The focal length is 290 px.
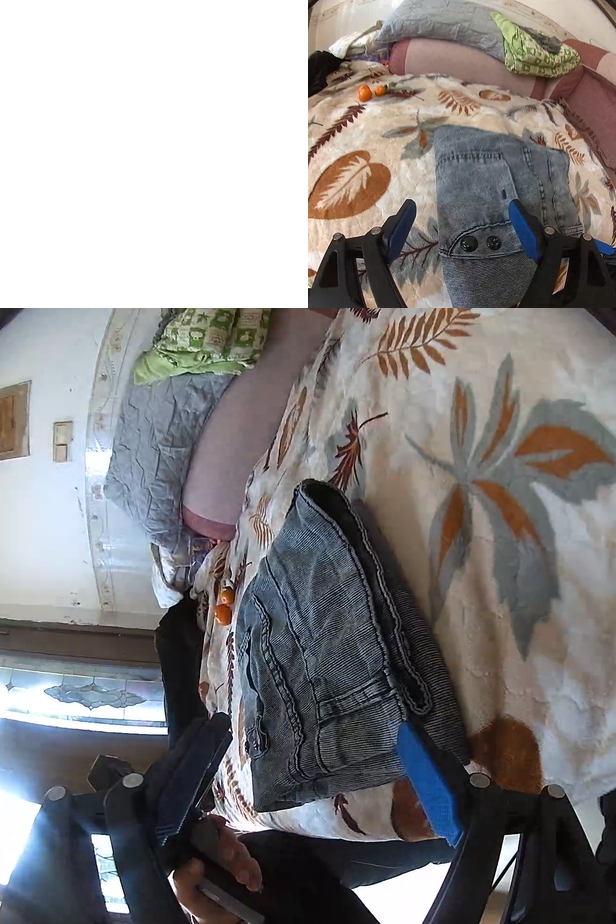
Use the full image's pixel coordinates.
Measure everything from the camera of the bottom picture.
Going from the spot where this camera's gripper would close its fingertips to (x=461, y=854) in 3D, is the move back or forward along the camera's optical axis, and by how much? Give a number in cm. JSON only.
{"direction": "back", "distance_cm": 8.4}

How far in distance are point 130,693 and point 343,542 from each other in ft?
4.79

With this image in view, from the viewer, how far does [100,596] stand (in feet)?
4.19

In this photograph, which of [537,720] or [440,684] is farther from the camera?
[440,684]

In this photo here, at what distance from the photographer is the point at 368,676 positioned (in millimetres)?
147

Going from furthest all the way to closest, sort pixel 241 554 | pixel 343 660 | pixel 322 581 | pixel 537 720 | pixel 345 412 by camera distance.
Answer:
1. pixel 241 554
2. pixel 345 412
3. pixel 322 581
4. pixel 343 660
5. pixel 537 720

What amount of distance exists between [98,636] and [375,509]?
1630 mm

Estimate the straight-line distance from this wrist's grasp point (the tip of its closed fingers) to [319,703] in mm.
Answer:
60

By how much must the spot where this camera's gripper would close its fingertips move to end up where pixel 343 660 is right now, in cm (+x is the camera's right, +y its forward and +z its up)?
(2.2, 4.3, 2.2)

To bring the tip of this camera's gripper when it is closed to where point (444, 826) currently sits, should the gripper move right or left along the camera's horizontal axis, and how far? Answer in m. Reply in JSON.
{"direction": "right", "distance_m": 0.040}

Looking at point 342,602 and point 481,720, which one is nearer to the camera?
point 481,720

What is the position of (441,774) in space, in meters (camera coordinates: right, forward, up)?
(0.040, 0.070, -0.046)

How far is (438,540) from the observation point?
0.15 m

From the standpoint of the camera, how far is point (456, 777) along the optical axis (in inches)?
2.69

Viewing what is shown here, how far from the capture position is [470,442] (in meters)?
0.12

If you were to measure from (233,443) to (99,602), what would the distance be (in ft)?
4.10

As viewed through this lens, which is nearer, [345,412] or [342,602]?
[342,602]

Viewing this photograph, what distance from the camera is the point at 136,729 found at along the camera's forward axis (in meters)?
1.15

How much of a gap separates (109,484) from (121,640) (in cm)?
91.6

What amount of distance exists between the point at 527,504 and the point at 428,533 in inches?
2.52

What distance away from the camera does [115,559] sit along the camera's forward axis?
44.51 inches

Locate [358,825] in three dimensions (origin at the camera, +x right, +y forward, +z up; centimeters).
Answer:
(4.2, 18.7, -16.7)

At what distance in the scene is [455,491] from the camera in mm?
136

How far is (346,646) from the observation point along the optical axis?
0.17 meters

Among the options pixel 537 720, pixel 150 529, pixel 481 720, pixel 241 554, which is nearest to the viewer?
pixel 537 720

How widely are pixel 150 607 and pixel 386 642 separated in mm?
1616

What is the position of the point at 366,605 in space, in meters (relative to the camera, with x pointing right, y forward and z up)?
(0.032, 0.159, 0.006)
